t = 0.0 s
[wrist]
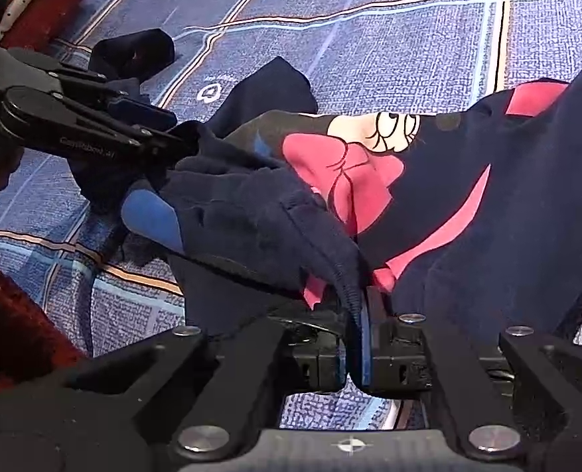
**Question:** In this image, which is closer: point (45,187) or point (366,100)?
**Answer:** point (366,100)

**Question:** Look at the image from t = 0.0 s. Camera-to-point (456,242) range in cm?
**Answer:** 21.8

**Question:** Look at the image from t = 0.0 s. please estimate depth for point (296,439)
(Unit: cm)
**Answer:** 6.1

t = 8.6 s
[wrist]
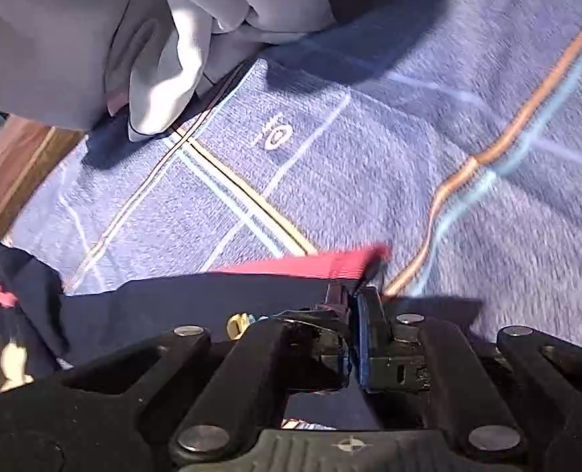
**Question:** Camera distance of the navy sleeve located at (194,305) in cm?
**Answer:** 34.4

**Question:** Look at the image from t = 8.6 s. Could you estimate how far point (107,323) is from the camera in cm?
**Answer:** 38.5

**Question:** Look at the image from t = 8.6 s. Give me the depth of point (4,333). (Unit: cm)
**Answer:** 53.3

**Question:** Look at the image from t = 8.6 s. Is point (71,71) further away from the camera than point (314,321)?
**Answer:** yes

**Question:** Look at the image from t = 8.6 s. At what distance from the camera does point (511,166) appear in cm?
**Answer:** 24.1

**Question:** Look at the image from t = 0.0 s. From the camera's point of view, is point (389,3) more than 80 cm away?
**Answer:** no

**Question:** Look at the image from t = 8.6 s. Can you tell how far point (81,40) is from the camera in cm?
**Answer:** 48.4

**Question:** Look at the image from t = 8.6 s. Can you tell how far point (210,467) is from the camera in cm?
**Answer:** 5.7

